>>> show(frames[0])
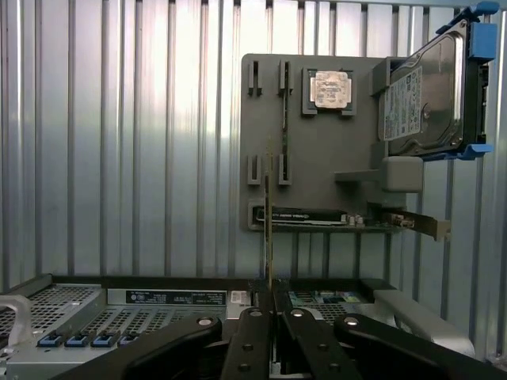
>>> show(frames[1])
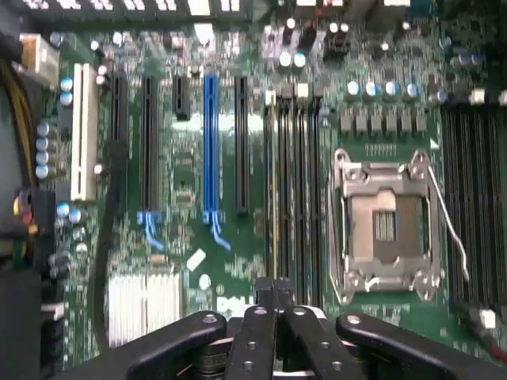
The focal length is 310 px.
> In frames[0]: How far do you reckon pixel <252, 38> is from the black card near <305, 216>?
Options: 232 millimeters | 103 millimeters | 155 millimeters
232 millimeters
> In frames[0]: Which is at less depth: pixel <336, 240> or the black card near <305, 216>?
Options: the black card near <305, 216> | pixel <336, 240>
the black card near <305, 216>
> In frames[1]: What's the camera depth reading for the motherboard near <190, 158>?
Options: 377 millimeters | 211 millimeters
211 millimeters
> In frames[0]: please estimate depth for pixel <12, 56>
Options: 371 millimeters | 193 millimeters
371 millimeters
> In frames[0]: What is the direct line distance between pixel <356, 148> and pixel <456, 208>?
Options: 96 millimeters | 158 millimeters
158 millimeters
